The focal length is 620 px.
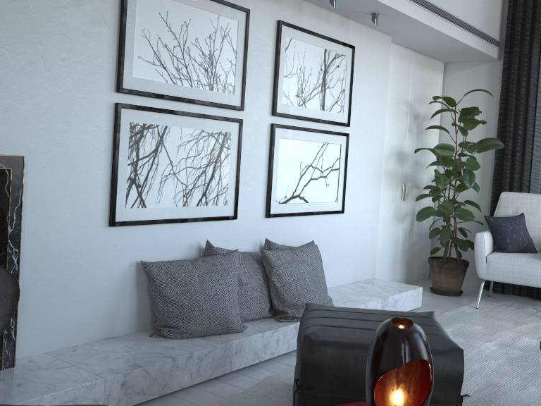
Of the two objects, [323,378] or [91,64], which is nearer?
[323,378]

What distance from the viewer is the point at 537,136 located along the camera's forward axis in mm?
4773

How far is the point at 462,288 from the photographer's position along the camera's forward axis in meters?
5.10

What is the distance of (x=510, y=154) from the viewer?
192 inches

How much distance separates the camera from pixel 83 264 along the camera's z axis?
2589 millimetres

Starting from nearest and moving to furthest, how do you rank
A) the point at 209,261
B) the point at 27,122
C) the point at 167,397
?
1. the point at 27,122
2. the point at 167,397
3. the point at 209,261

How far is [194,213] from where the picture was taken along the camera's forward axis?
3.03 meters

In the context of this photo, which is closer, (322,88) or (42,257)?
(42,257)

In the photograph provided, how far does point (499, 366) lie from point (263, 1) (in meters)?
2.23

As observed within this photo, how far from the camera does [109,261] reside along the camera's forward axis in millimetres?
2688

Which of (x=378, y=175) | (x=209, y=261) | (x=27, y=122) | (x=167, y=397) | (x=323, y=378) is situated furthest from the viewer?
(x=378, y=175)

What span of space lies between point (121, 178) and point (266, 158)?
3.25 feet

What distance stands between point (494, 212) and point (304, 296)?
7.42 feet

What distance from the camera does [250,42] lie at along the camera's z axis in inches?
128

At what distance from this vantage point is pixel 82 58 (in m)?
2.49

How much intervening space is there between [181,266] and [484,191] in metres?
3.22

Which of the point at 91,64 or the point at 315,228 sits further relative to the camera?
the point at 315,228

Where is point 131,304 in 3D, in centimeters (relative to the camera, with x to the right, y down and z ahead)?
(-62, 45, 280)

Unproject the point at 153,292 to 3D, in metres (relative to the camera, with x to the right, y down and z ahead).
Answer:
(-0.52, 0.40, 2.80)

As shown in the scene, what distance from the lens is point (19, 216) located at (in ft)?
7.44

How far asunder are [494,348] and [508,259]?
1035 mm

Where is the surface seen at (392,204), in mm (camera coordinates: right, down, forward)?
(948, 8, 4846)

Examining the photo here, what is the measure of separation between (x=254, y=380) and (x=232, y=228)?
0.85 m
